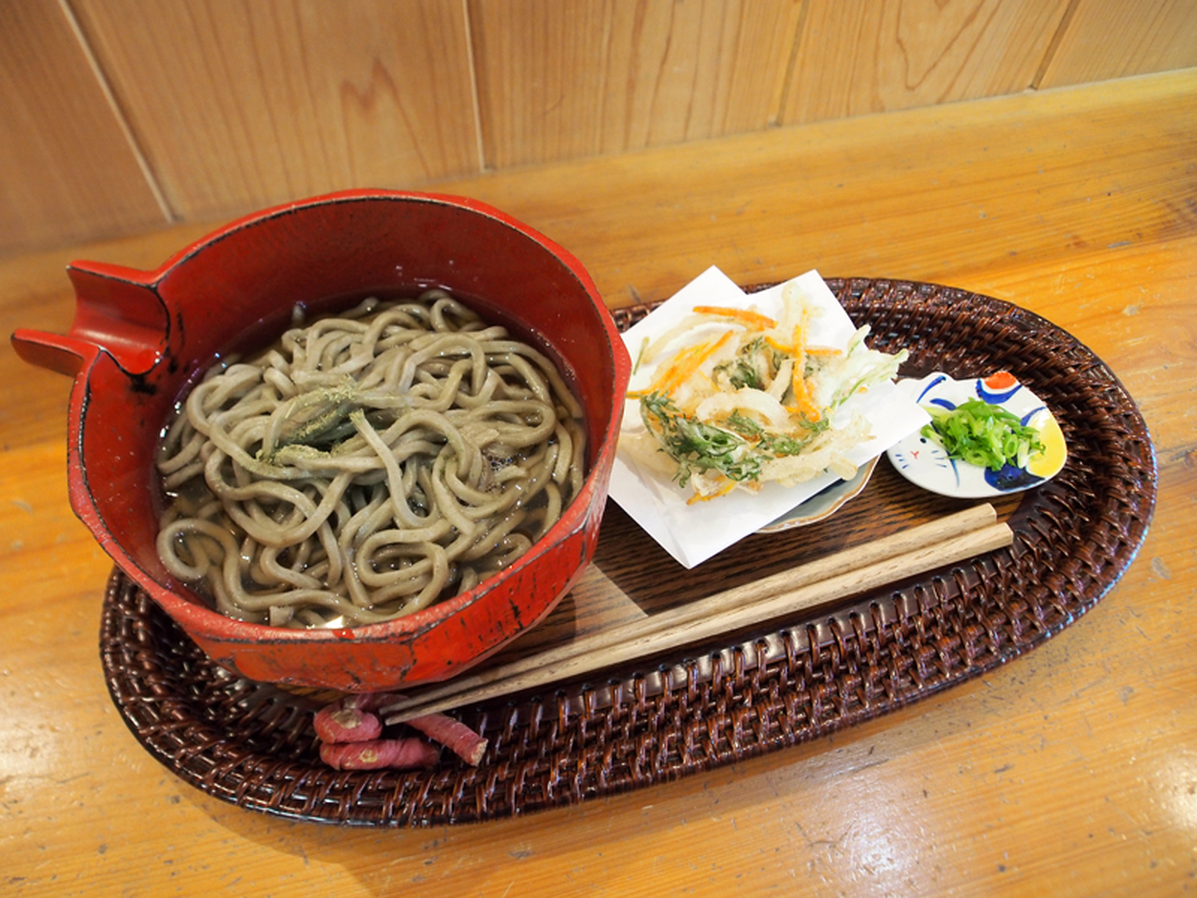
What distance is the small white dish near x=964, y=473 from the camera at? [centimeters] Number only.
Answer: 37.6
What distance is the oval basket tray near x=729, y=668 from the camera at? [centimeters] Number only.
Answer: 32.9
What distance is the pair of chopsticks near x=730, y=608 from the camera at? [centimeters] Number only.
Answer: 33.3
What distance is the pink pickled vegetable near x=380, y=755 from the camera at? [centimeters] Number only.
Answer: 31.0
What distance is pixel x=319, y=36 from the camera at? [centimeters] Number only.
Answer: 45.0
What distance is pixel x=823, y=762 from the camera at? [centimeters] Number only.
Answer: 33.3
